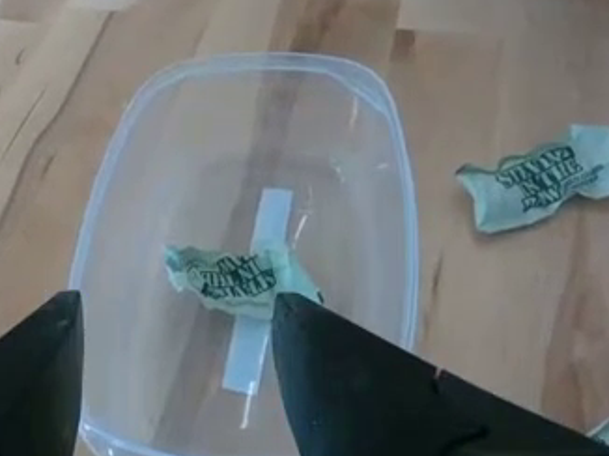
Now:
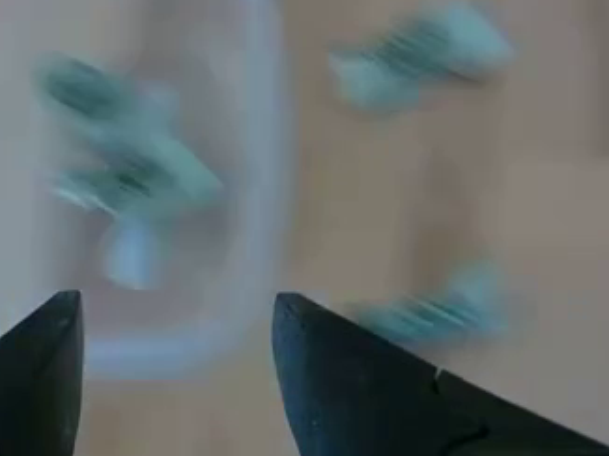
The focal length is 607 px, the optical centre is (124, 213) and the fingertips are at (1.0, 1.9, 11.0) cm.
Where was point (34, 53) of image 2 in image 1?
[159, 154]
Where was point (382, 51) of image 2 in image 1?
[504, 169]
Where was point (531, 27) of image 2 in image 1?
out of view
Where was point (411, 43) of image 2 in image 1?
[536, 163]
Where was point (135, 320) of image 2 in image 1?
[249, 435]
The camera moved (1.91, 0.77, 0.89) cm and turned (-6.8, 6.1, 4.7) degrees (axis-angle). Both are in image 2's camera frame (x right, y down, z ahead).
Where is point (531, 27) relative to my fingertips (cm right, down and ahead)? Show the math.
In image 1: out of view, so can't triangulate
Depth ≈ 21.8 cm
Right of the camera ≈ 14.8 cm
Down from the camera ≈ -6.8 cm
Offset = (right, down, depth) - fingertips = (14.8, -6.8, 21.8) - (1.0, 1.9, 11.0) = (13.8, -8.7, 10.8) cm
Between the fingers? no
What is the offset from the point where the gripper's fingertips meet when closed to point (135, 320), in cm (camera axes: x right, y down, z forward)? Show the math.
In image 1: (249, 435)
Lens distortion: small
With the camera's turn undone = (249, 435) rotated by (6.8, -6.1, -4.7) degrees = (194, 346)
Shift in x = 194 - 135 = 59 px
Pixels from centre = 194 - 124 = 70 px
Depth = (focal length · move right - pixels from centre · move ahead) / shift = (607 · 1.91 - 70 · 0.89) / 59 = (1159.37 - 62.3) / 59 = 1097.07 / 59 = 18.6 cm
Right of the camera = (x - centre x) · depth / focal length = (135 - 124) · 18.6 / 607 = 0.3 cm
Down from the camera = (y - centre y) · depth / focal length = (320 - 213) · 18.6 / 607 = 3.3 cm
Offset = (right, down, depth) - fingertips = (0.3, 3.3, 18.6) - (1.0, 1.9, 11.0) = (-0.7, 1.4, 7.6) cm
Between the fingers? no
